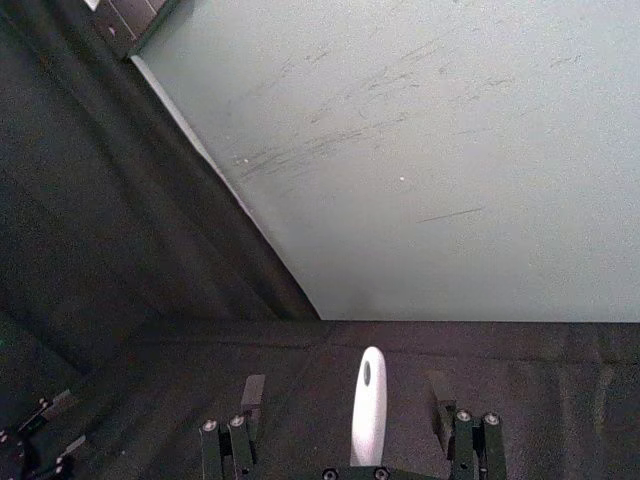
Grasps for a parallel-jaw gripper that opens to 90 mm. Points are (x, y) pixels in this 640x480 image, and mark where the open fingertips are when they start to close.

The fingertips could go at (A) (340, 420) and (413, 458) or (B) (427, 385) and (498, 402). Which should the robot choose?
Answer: A

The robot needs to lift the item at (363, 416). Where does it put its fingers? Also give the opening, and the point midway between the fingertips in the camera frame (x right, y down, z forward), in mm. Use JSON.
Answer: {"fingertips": [[345, 410], [427, 439]], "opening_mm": 42, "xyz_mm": [26, 76, 162]}

